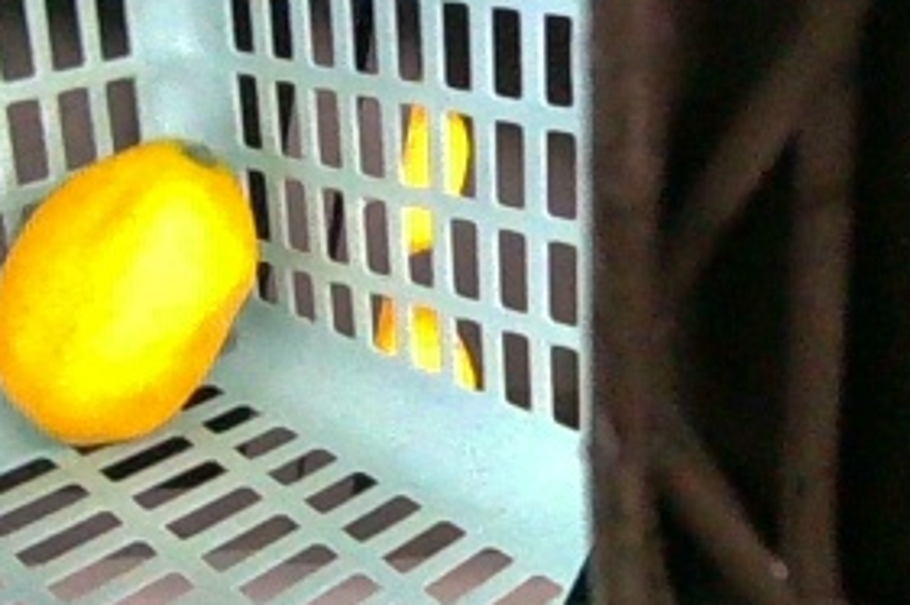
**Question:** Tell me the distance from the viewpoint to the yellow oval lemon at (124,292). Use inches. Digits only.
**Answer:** 12.0

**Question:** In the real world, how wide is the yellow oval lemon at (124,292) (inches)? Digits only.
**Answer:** 2.2

